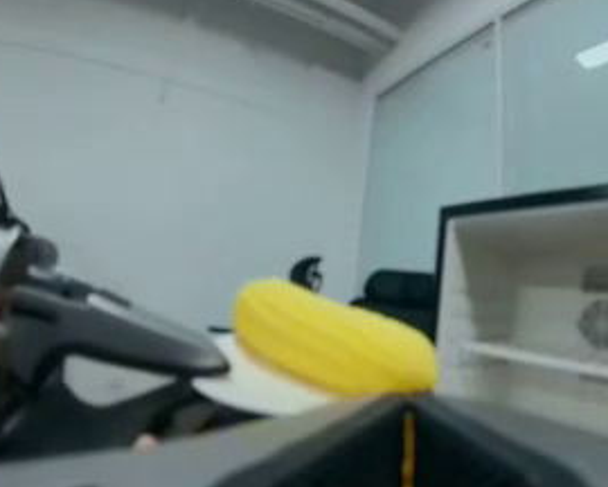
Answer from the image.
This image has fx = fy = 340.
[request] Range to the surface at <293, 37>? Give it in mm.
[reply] 2352 mm.
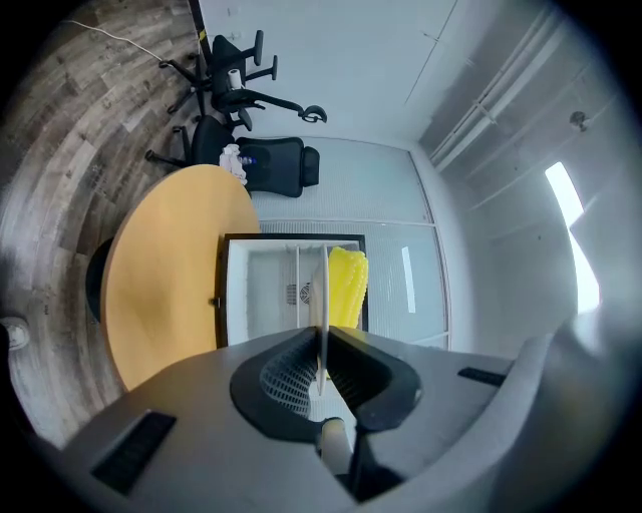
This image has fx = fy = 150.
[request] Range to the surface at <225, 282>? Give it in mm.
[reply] 404 mm.
